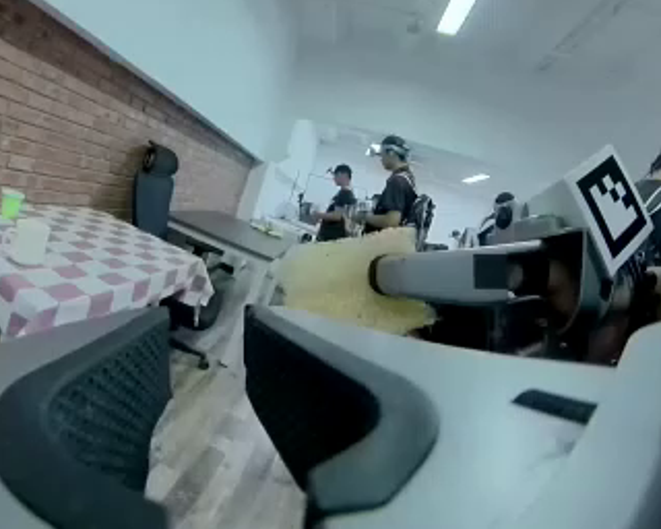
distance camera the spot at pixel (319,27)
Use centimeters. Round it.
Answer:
304 centimeters
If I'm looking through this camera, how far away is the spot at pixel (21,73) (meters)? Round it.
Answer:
0.54 meters
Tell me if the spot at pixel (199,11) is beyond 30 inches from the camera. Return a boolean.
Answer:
true
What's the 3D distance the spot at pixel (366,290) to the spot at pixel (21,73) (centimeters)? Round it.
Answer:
119 centimeters
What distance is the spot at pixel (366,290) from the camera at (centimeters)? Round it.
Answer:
19 centimeters
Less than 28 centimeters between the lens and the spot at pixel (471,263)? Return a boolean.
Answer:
true
